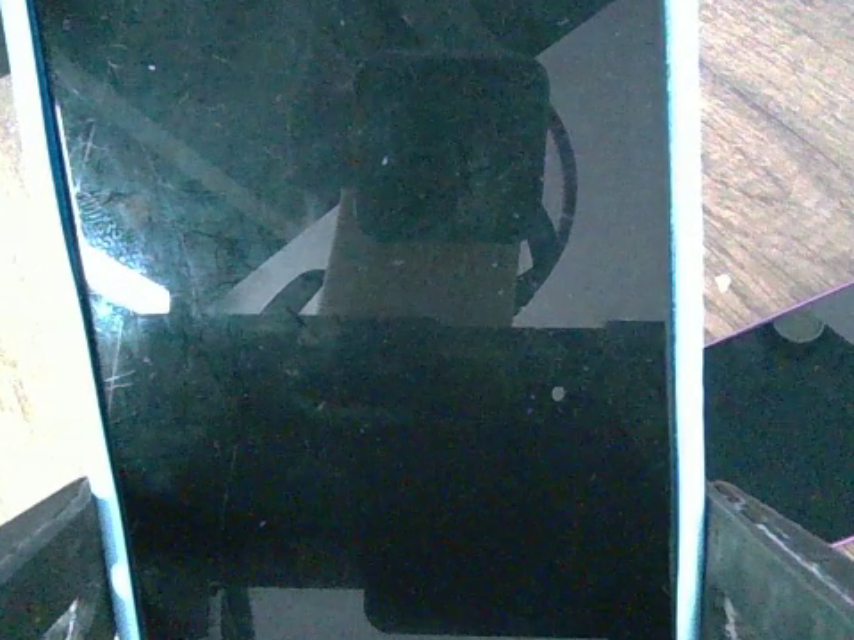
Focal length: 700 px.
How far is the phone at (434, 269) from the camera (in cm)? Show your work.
Actual size ≈ 7.4 cm
Edges: (77, 274), (699, 267)
Size in pixels = √((699 − 77)² + (274 − 267)²) = 622 px
Distance from the camera = focal length × actual size ÷ size in pixels = 700 × 7.4 ÷ 622 = 8.3 cm
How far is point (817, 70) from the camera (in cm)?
28.2
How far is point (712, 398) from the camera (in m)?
0.234
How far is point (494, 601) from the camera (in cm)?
9.0
